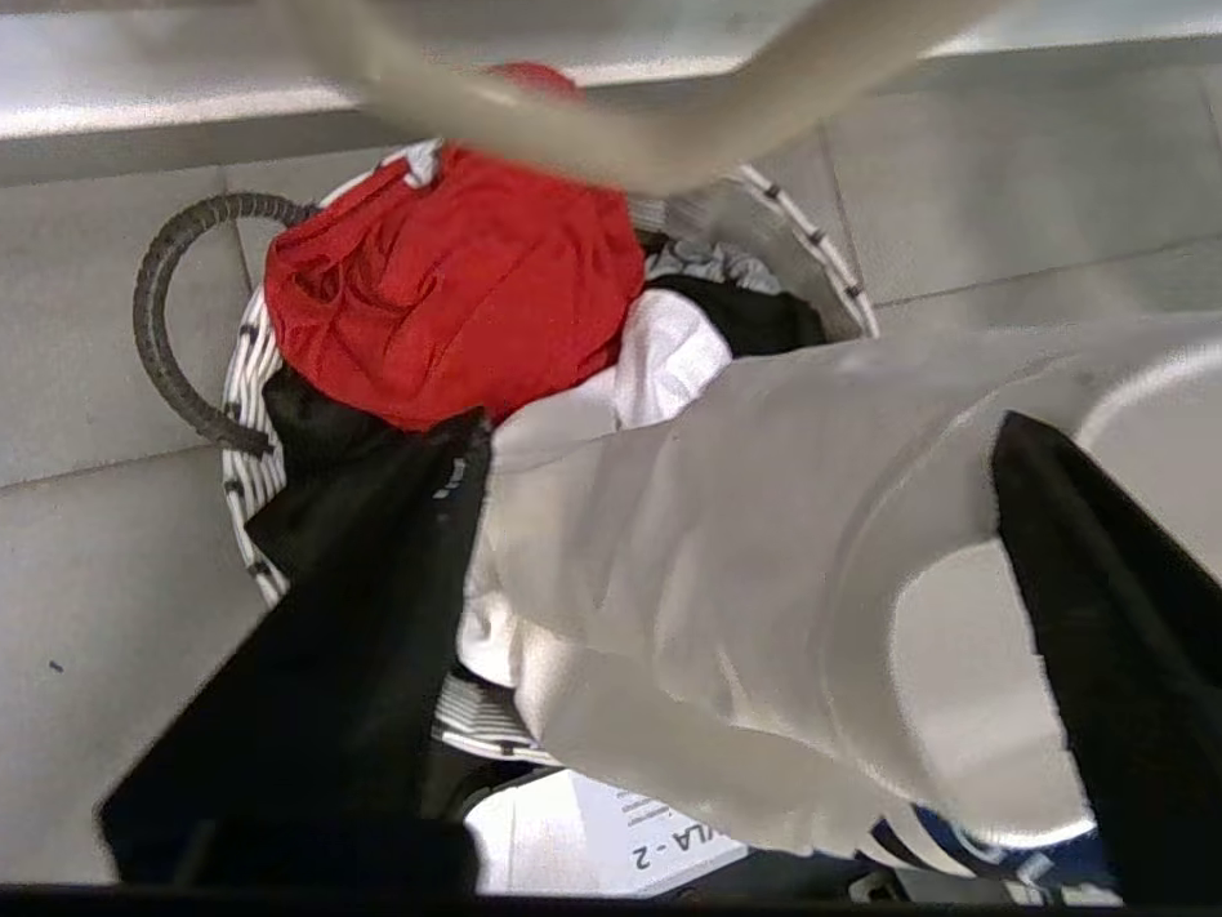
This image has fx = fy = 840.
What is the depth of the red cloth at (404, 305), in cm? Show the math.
Actual size: about 19.7 cm
Endpoints: (279, 347), (632, 229)
Size in the image = sqrt((632 - 279)^2 + (347 - 229)^2) = 372 px
Distance = focal length * actual size / size in the image = 840 * 19.7 / 372 = 44.5 cm
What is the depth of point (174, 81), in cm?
61.8
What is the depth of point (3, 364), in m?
0.658
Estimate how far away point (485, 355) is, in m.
0.427
